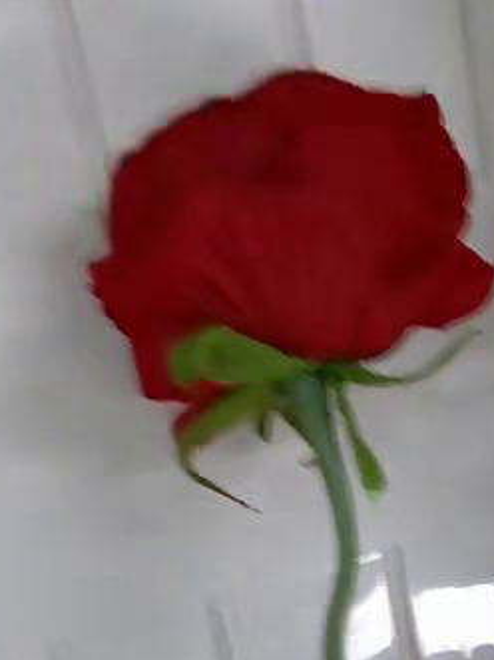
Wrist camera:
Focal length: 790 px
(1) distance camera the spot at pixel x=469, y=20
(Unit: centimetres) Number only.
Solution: 22.8
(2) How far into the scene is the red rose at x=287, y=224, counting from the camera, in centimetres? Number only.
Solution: 15.3
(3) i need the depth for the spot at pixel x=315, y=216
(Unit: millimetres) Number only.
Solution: 155
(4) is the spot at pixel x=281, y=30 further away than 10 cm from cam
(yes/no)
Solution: yes
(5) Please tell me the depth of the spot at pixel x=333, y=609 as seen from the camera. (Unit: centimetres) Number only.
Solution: 24.2
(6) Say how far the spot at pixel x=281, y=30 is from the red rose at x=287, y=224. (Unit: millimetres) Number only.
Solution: 89
